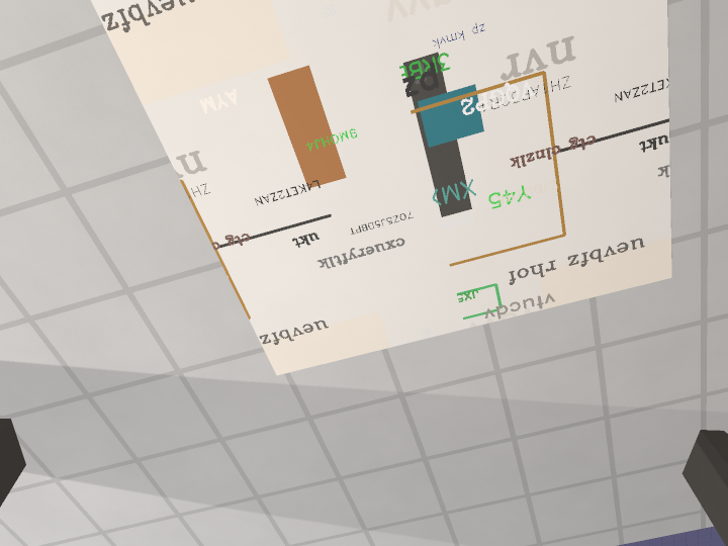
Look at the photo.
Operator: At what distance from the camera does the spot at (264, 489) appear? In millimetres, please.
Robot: I'd estimate 364 millimetres.
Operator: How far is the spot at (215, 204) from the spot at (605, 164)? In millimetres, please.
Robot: Looks like 175 millimetres.
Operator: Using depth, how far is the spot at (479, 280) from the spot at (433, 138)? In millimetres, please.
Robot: Somewhere around 78 millimetres.
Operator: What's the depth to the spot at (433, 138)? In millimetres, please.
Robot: Somewhere near 248 millimetres.
